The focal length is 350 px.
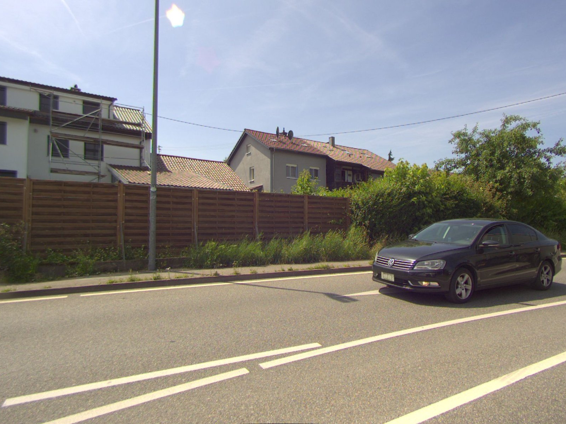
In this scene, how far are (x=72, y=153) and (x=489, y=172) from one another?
78.0ft

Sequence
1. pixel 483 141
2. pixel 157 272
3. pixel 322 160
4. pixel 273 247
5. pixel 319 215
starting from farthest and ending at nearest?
pixel 322 160 > pixel 483 141 > pixel 319 215 > pixel 273 247 > pixel 157 272

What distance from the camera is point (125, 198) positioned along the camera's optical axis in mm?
8699

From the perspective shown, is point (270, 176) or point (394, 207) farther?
point (270, 176)

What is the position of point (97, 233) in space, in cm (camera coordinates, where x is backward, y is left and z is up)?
(-835, 445, -48)

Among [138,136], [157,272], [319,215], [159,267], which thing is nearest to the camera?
[157,272]

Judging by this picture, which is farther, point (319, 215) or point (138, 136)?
point (138, 136)

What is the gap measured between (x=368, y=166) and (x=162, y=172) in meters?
21.0

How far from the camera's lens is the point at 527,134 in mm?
17523

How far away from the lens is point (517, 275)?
6880mm

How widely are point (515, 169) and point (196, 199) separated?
14.6 meters

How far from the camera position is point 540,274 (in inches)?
291

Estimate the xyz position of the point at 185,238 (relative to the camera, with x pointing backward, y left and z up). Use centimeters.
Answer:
(-950, 267, -70)

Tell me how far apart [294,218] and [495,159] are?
1217cm

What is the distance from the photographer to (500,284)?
7.56 metres

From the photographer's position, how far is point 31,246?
7.66 metres

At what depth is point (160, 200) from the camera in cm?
919

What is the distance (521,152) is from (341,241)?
11874 millimetres

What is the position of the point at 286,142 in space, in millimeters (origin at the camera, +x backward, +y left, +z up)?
(-34132, -313, 6502)

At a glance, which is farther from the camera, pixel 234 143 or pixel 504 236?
pixel 234 143

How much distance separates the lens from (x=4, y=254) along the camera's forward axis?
7055 mm

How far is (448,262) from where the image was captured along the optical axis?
21.2 feet

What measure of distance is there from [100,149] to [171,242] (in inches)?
676
